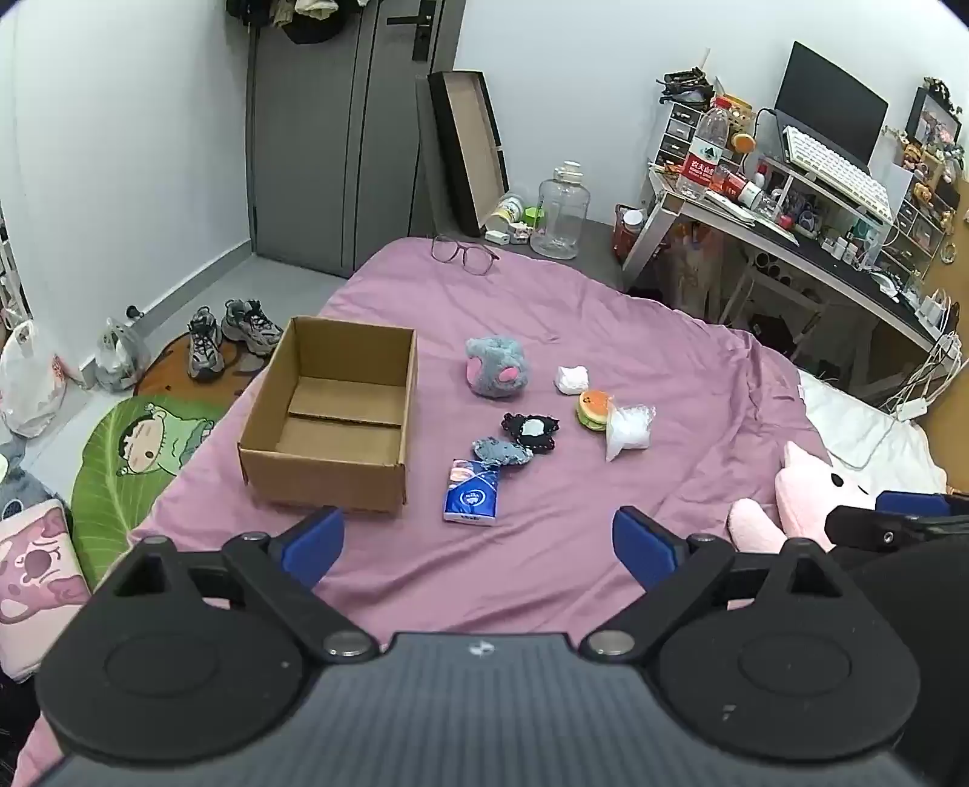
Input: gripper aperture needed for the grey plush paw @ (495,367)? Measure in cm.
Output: 8.4
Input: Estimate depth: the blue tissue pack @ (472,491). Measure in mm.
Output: 462
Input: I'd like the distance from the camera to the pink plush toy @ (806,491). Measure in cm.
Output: 47.1
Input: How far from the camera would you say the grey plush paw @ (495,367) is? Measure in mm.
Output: 558
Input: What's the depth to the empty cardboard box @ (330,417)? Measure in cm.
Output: 51.4
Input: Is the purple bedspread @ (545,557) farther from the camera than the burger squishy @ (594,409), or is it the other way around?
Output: burger squishy
